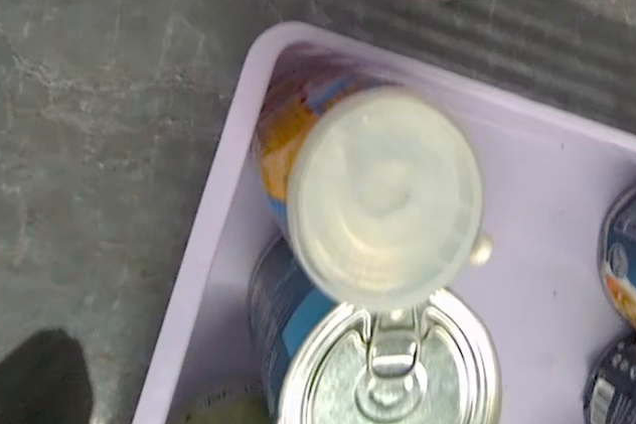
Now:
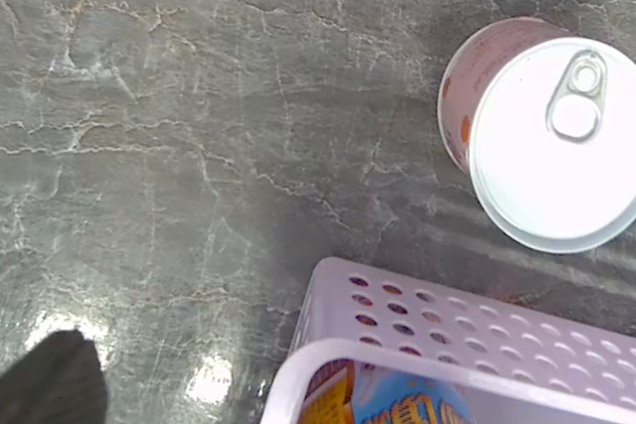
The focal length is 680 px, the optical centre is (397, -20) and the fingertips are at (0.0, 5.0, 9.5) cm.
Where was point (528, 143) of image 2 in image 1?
out of view
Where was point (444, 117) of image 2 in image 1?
out of view
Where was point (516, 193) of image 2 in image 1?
out of view
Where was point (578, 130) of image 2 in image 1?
out of view
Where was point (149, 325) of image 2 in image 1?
[110, 108]
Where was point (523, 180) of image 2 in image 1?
out of view
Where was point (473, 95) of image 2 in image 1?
out of view
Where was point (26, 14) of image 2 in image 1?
out of view
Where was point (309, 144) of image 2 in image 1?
out of view
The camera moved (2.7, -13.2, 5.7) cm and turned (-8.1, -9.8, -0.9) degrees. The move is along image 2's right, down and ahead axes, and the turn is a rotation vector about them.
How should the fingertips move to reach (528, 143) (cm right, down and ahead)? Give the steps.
Same point in image 1: out of view, so can't triangulate
Estimated depth ≈ 24.8 cm
Right of the camera ≈ 4.8 cm
Down from the camera ≈ 5.5 cm
Offset = (right, down, depth) − fingertips = (4.8, 5.5, 24.8) − (0.0, 5.0, 9.5) = (4.8, 0.5, 15.3) cm
Is that point where the fingertips would close? no
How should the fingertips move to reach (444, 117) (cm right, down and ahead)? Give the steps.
Same point in image 1: out of view, so can't triangulate
Estimated depth ≈ 28.8 cm
Right of the camera ≈ 2.0 cm
Down from the camera ≈ 5.4 cm
Offset = (right, down, depth) − fingertips = (2.0, 5.4, 28.8) − (0.0, 5.0, 9.5) = (2.0, 0.4, 19.3) cm
Is that point where the fingertips would close? no
